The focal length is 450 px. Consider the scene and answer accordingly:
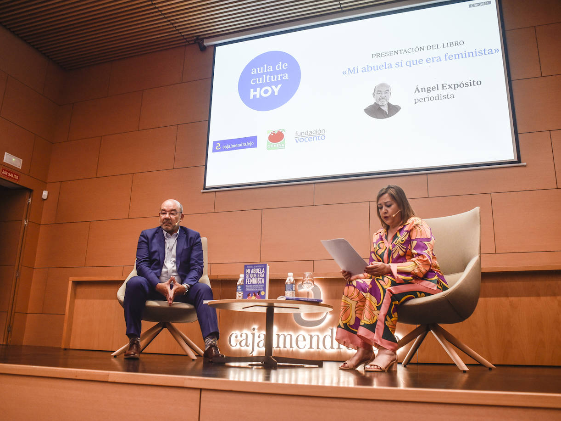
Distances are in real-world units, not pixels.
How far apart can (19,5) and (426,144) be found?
4.49 m

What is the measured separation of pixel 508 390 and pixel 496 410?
0.33 ft

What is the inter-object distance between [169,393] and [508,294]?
7.73 ft

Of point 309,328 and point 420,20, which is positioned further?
point 420,20

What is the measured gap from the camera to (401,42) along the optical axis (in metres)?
4.29

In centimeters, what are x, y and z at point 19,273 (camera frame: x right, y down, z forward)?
(-294, 71, 504)

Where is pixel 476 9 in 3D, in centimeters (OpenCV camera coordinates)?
(181, -185, 415)

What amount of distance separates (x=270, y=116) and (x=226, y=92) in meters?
0.65

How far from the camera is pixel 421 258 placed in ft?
7.76

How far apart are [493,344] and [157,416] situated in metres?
2.29

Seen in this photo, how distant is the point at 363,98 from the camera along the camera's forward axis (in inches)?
169

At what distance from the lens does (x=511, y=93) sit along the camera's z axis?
12.7 ft

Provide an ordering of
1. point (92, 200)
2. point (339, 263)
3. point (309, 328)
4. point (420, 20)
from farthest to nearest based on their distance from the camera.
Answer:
point (92, 200) > point (420, 20) > point (309, 328) > point (339, 263)

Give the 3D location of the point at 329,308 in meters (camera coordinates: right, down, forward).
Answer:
(0.29, 0.58, 2.67)

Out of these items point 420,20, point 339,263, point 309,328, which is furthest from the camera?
point 420,20

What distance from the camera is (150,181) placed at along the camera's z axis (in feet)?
16.2

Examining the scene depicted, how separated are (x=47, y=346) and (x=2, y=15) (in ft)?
11.9

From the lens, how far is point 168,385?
156 centimetres

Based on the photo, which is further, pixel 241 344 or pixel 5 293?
pixel 5 293

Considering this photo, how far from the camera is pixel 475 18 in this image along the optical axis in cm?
414

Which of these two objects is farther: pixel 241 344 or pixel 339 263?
pixel 241 344

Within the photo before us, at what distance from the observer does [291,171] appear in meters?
4.36

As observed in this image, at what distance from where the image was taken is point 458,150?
12.8 ft
